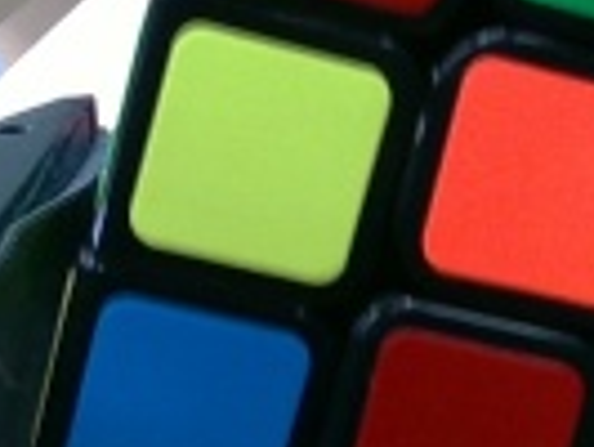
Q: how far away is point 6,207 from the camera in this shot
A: roughly 8.4 centimeters
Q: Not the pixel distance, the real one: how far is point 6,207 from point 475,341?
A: roughly 4.1 centimeters
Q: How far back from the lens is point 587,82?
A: roughly 5.8 centimeters
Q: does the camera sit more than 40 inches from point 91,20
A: no
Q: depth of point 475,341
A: roughly 7.8 centimeters
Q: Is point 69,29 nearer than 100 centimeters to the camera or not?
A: yes
